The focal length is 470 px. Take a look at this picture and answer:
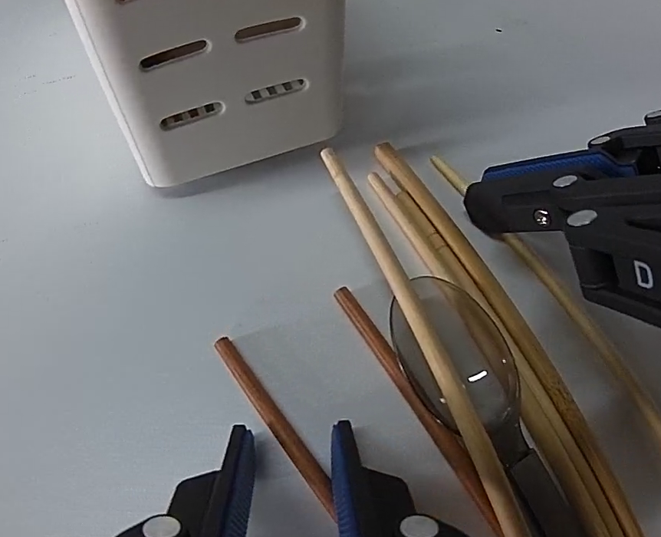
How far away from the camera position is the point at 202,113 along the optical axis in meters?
0.134

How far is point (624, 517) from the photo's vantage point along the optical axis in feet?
0.337

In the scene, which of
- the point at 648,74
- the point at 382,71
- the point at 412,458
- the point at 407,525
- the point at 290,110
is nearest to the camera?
the point at 407,525

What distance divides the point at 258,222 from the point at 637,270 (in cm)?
11.6

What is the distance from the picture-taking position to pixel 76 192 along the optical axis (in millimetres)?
162

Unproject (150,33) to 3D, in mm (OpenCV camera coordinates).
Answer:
(-44, -61, 103)

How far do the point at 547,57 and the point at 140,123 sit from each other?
210 mm

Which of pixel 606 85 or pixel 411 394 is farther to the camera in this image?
pixel 606 85

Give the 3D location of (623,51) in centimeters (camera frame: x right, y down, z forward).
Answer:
(19.0, -14.6, 24.1)

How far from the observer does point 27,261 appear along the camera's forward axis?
0.480 ft

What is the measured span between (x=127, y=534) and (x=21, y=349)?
3.69 inches

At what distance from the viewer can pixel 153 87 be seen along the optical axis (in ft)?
0.385

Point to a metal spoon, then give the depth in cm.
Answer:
[465, 361], 12.0 cm

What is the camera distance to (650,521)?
10.9 cm

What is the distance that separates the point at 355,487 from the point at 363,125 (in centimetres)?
13.8

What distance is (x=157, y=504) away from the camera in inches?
4.33

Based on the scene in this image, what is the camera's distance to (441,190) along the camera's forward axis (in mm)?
166

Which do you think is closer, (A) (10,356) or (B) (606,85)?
(A) (10,356)
